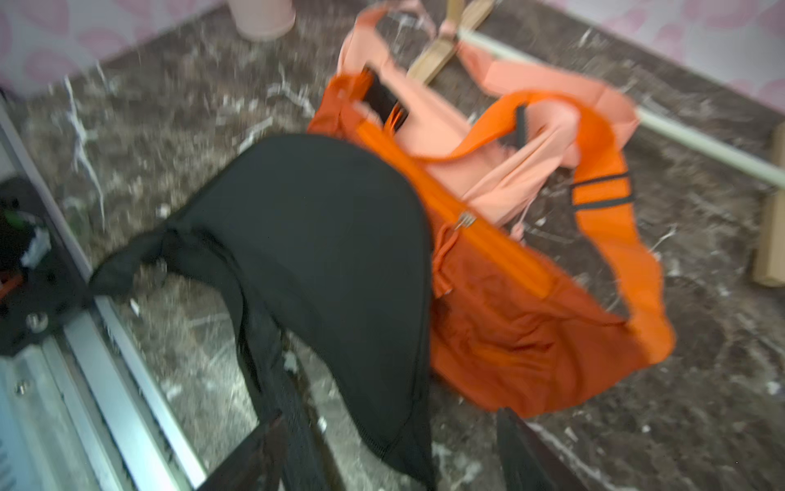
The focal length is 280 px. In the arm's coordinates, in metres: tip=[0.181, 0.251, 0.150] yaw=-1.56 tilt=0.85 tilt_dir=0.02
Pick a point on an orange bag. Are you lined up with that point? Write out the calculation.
Orange bag: at (509, 318)
Going straight down, the gripper lands at: (398, 385)
Error right in the picture ≈ 0.074 m
Error up in the picture ≈ 0.040 m
Picture right, in the arm's axes = (cos(yaw), sin(yaw)) = (cos(-1.56), sin(-1.56)) = (0.011, -1.000)
Picture up, in the arm's axes = (-sin(yaw), cos(yaw)) = (1.000, 0.011)
Move = error right × picture right + error up × picture up = 0.074 × (0.011, -1.000) + 0.040 × (1.000, 0.011) = (0.041, -0.074) m
Target = tip + move = (0.181, 0.251) + (0.041, -0.074) = (0.222, 0.177) m
Length of the move = √(0.041² + (-0.074)²) = 0.085 m
Lined up (within 0.02 m)? 0.085 ≥ 0.02, so no
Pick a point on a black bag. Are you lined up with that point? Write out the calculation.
Black bag: at (318, 237)
Going straight down, the gripper lands at: (398, 385)
Error right in the picture ≈ -0.066 m
Error up in the picture ≈ 0.102 m
Picture right, in the arm's axes = (cos(yaw), sin(yaw)) = (cos(-1.56), sin(-1.56)) = (0.011, -1.000)
Picture up, in the arm's axes = (-sin(yaw), cos(yaw)) = (1.000, 0.011)
Move = error right × picture right + error up × picture up = -0.066 × (0.011, -1.000) + 0.102 × (1.000, 0.011) = (0.101, 0.067) m
Target = tip + move = (0.181, 0.251) + (0.101, 0.067) = (0.282, 0.318) m
Length of the move = √(0.101² + 0.067²) = 0.121 m
Lined up (within 0.02 m)? 0.121 ≥ 0.02, so no
